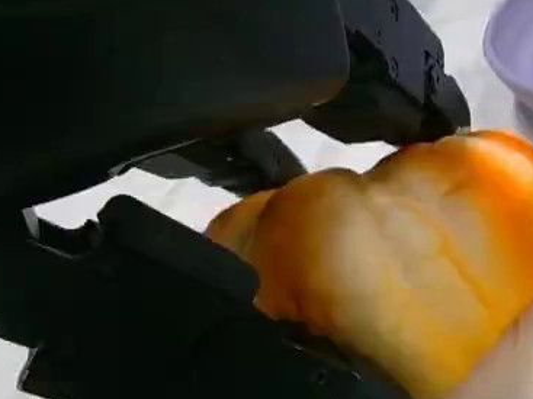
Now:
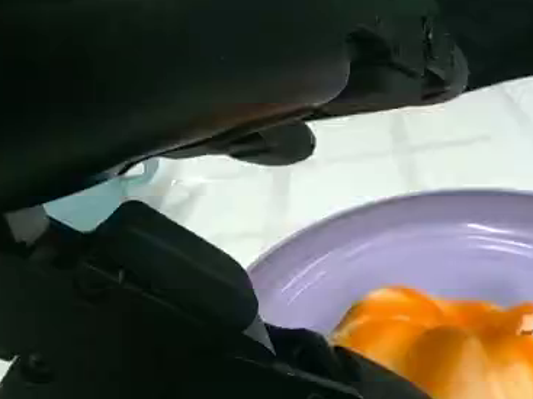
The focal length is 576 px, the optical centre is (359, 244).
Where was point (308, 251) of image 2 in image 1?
out of view
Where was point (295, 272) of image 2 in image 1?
out of view
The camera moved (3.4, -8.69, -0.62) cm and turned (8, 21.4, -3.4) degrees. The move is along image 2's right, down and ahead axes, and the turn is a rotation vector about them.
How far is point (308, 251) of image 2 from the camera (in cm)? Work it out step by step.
Match in image 1: out of view, so can't triangulate
Depth ≈ 29.9 cm
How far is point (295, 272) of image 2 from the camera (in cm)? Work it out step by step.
Match in image 1: out of view, so can't triangulate
Depth ≈ 29.1 cm
